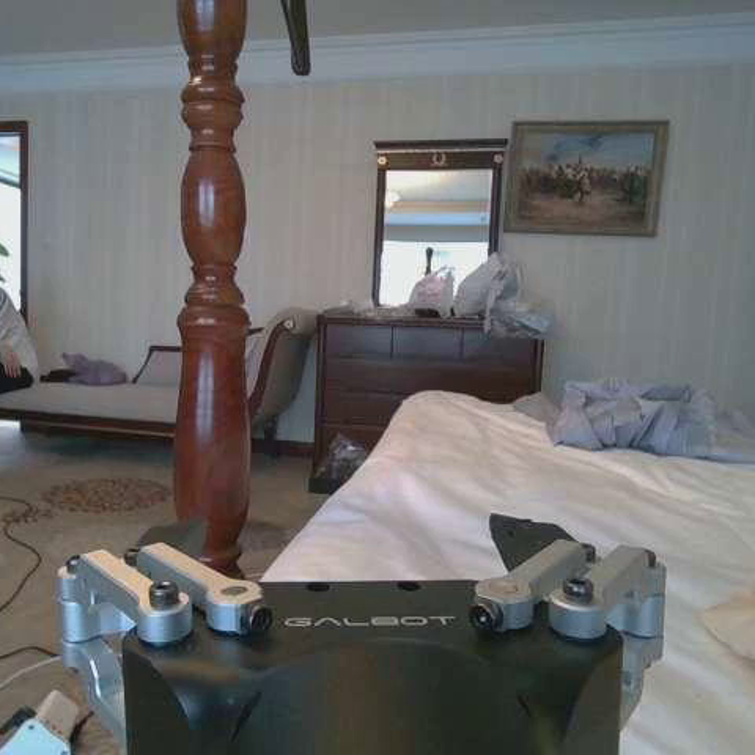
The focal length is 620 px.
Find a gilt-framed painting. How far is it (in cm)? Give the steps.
Pixel: (582, 176)
Edge pixels: (508, 174), (660, 178)
Apparent size = sqrt((660 - 508)^2 + (178 - 174)^2) = 152 px
Actual size ≈ 80.6 cm
Depth = focal length * actual size / apparent size = 620 * 80.6 / 152 = 328.8 cm
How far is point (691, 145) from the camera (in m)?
3.305
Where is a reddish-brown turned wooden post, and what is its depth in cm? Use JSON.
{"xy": [211, 431], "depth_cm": 76.0}
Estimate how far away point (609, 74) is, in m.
3.361
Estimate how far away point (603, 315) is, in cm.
347.0
